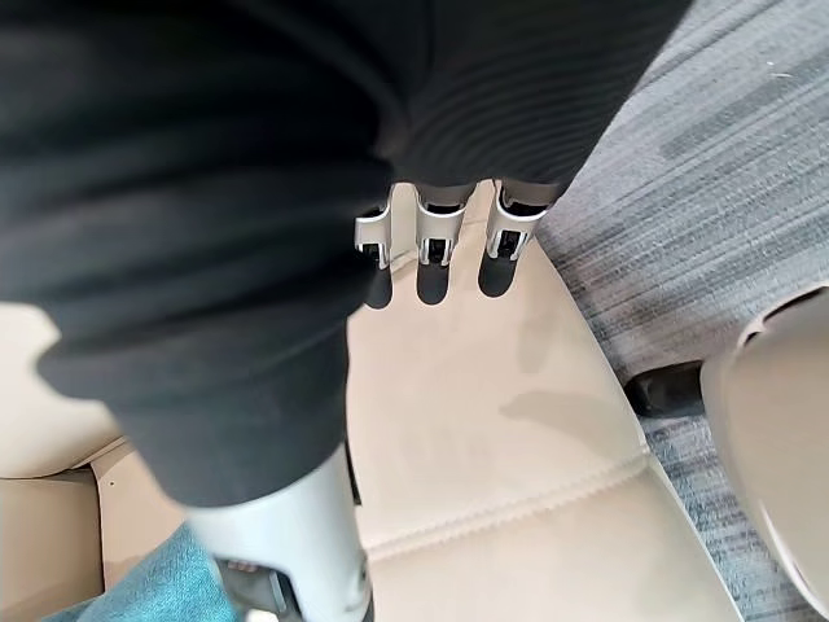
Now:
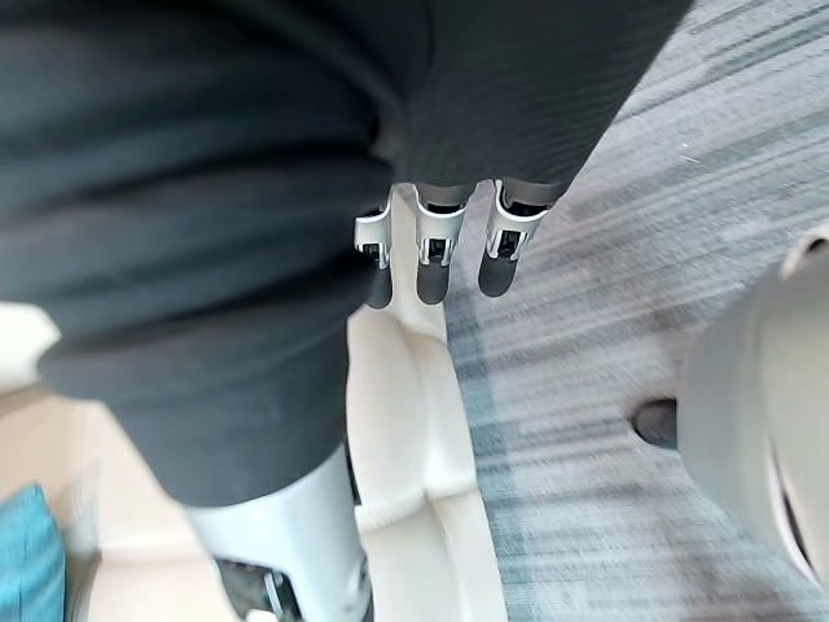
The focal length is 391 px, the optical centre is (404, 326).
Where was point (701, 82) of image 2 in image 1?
[768, 3]
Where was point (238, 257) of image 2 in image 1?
on the gripper
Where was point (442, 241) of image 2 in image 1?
on the gripper
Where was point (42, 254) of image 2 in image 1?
on the gripper
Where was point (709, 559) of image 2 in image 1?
out of view
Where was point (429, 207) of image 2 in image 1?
on the gripper
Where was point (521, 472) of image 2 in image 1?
[673, 436]
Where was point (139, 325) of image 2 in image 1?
on the gripper
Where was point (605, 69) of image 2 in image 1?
on the gripper
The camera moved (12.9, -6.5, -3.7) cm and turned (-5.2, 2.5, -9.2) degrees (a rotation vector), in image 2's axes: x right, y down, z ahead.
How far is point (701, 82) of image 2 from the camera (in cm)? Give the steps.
Same point in image 1: (768, 3)
Lens distortion: too large to triangulate
Depth ≈ 51.9 cm
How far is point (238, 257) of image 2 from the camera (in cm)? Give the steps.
Same point in image 1: it moves with the camera, so can't triangulate
Depth ≈ 4.8 cm
